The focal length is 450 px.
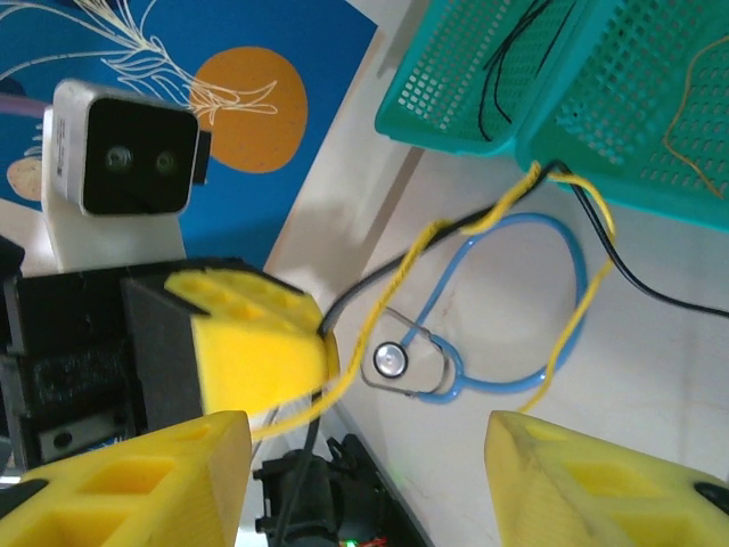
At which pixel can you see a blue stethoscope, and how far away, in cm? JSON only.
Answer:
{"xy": [392, 361], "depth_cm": 55.4}

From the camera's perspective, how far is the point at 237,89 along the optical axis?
583 mm

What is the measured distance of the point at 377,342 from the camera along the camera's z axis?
612mm

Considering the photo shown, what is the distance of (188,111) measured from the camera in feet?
0.539

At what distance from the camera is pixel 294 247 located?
0.698 m

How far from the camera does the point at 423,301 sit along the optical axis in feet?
1.852

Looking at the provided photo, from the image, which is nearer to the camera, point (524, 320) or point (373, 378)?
point (524, 320)

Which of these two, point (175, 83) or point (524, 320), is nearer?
point (524, 320)

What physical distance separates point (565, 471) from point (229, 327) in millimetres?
91

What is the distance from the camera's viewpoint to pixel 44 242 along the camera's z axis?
54.8 cm

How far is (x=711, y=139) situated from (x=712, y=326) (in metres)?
0.150

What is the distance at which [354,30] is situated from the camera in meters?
0.619

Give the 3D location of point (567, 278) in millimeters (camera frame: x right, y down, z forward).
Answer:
(191, 5, 414)

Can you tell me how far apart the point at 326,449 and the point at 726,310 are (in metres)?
0.497

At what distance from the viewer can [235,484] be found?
0.086 meters

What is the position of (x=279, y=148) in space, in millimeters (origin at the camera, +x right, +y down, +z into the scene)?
(-117, -177, 633)

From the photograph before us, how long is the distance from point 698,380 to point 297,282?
53.7 centimetres

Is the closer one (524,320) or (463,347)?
(524,320)
